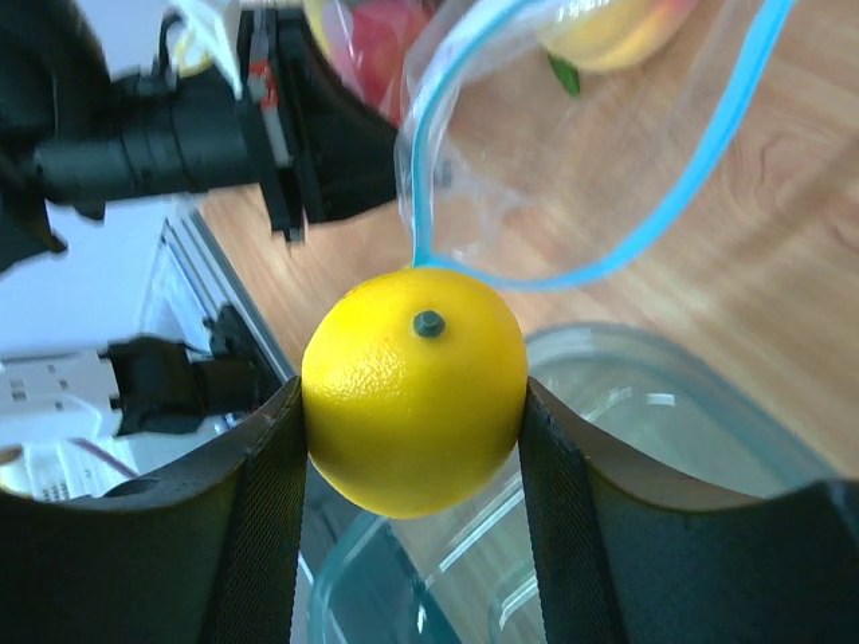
Q1. Trimming the image from the bottom edge upward, which of the orange-yellow peach at (611,30) or the yellow lemon at (414,392) stays visible longer?
A1. the orange-yellow peach

Q2. In standard image pixel coordinates, would the check x(the orange-yellow peach at (611,30)) < x(the yellow lemon at (414,392)) pass?
A2. no

Q3. Is the orange-yellow peach at (611,30)'s pixel column index in the image lower than the yellow lemon at (414,392)'s?
A3. no

Q4. Subtracting the camera distance of the orange-yellow peach at (611,30) from that of the yellow lemon at (414,392), is the result positive or negative?
A4. negative

Q5. If someone wrongly assumed the yellow lemon at (414,392) and the orange-yellow peach at (611,30) were equally far from the camera, would they overestimate or underestimate how big the orange-yellow peach at (611,30) is compared with the yellow lemon at (414,392)?
A5. underestimate

